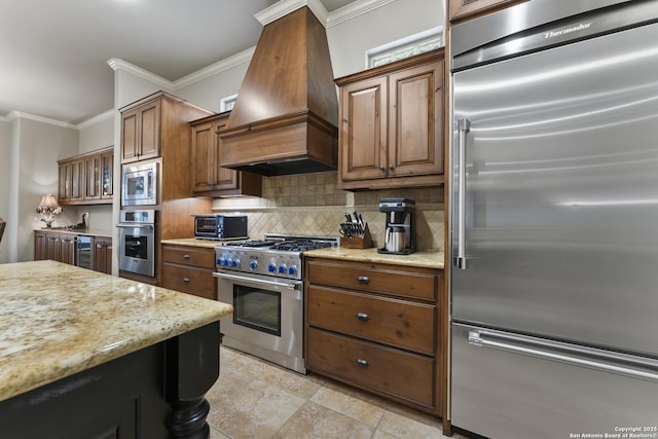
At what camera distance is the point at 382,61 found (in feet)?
8.52

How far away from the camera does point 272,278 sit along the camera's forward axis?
2184mm

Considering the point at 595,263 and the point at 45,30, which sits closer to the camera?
the point at 595,263

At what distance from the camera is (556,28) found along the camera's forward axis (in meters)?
1.25

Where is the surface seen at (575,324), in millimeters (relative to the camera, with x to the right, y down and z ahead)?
(1086, 463, 1219)

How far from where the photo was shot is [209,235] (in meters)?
2.99

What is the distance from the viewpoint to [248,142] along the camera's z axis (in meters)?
2.51

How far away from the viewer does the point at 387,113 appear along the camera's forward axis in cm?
207

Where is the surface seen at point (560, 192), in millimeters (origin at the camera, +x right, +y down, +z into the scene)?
(1038, -120, 1236)

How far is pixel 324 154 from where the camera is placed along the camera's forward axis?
238 cm

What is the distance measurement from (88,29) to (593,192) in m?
4.51

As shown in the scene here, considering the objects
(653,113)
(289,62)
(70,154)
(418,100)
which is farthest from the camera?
(70,154)

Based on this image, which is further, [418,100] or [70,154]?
[70,154]

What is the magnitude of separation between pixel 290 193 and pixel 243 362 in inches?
64.8

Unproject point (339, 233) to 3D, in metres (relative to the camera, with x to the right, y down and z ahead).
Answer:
(0.10, 0.14, 2.67)

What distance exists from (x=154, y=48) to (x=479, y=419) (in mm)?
4555

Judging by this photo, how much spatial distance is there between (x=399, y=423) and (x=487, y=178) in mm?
1473

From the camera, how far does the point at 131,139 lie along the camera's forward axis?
3.33 meters

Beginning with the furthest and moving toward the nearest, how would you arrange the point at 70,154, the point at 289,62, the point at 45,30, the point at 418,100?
the point at 70,154, the point at 45,30, the point at 289,62, the point at 418,100

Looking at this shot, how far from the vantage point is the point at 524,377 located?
4.32 ft

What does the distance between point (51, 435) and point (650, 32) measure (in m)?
2.20

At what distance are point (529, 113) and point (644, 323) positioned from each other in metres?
0.99

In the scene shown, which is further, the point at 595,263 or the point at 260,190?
the point at 260,190
